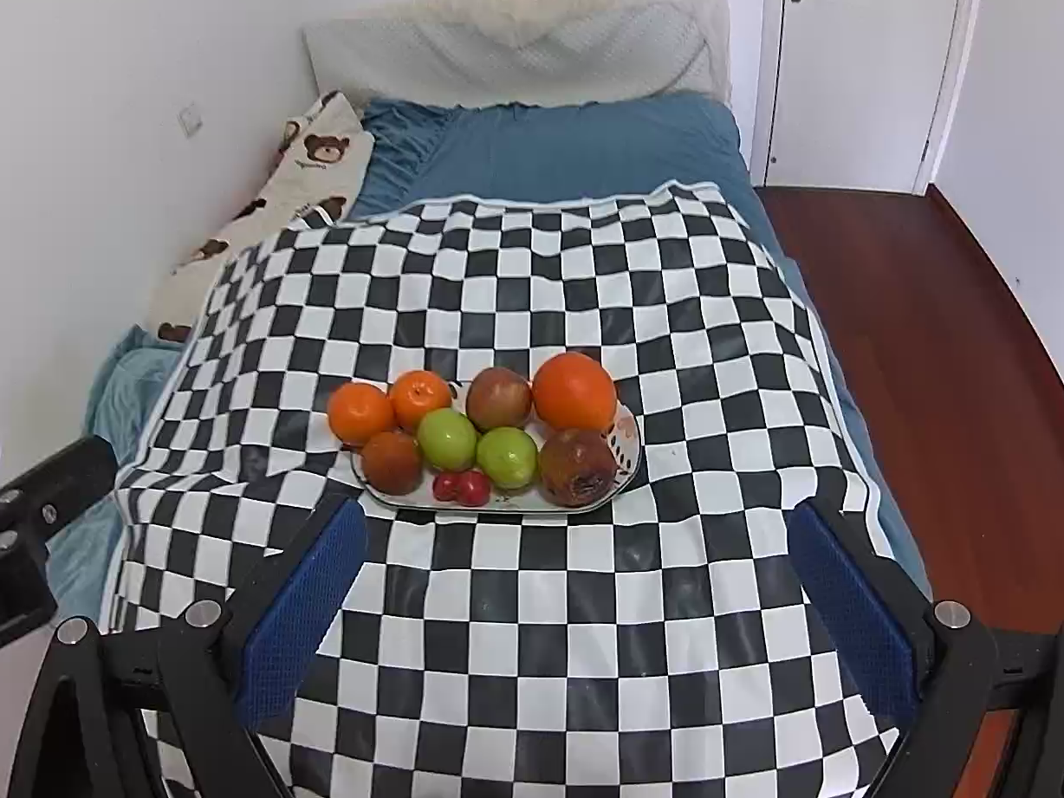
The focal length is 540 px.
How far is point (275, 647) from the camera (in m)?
0.066
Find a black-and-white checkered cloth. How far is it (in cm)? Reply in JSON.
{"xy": [545, 628], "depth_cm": 38.1}
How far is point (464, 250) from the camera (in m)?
0.632
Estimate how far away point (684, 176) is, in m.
1.386
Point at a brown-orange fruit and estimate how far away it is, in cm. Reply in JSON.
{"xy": [391, 461], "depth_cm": 44.5}
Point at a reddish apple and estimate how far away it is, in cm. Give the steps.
Location: (499, 399)
Edges: (465, 404), (531, 392)
Span in pixels = sqrt((531 - 465)^2 + (404 - 392)^2) = 67 px
Actual span ≈ 6.3 cm
Distance from the camera = focal length * actual span / span in pixels = 540 * 6.3 / 67 = 50.8 cm
